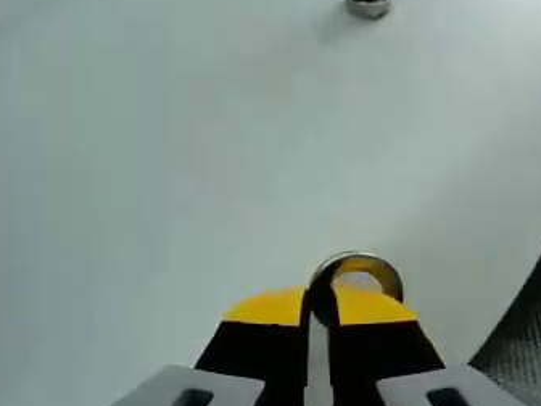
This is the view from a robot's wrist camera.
Report the depth value at point x=507, y=8. Answer in centimetres. No need to be exact.
21
Pick the farther one: point x=198, y=44 or point x=177, y=285.
point x=198, y=44
Work out how far point x=153, y=258 is from the camera's viewpoint. Answer in centimetres. No need to be exact.
18
How far is it from point x=198, y=44 over to point x=153, y=258? Answer in centimetres. No need to be exact.
15
Relative to point x=324, y=403, how far back does point x=321, y=15 sit? Answer in centimetres. No need to be exact.
7
Please tell me the depth of point x=194, y=94 as seen from the camera. Answer in centimetres. No need to be exact.
20
From point x=324, y=403, how far is point x=177, y=285? Answer in centimetres. No need to be exact.
9
